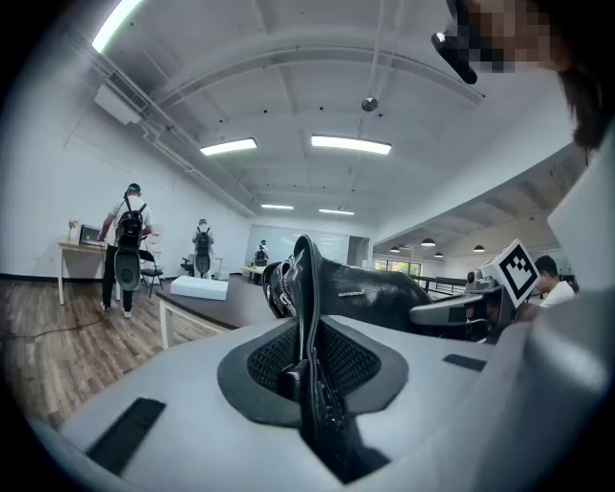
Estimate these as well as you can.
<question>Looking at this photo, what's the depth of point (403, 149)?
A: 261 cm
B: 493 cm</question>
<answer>A</answer>
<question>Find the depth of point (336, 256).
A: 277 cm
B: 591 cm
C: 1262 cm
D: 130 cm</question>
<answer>B</answer>
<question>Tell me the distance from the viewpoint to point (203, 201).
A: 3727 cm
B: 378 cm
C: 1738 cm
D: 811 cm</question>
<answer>B</answer>
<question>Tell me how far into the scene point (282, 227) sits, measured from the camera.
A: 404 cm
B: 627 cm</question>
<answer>B</answer>
